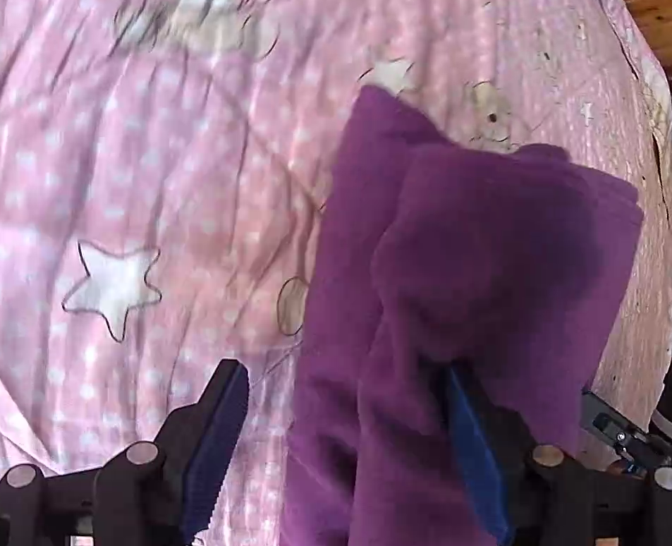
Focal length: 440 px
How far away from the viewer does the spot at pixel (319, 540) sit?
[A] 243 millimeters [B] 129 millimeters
B
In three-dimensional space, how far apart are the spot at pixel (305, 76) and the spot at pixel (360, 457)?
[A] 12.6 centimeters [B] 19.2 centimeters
A
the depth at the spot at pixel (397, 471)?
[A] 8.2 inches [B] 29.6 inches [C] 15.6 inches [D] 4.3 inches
D
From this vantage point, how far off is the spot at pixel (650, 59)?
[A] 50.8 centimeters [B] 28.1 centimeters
A
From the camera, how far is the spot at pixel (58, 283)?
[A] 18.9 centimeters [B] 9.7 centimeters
B
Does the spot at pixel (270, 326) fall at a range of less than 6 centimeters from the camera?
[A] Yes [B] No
B
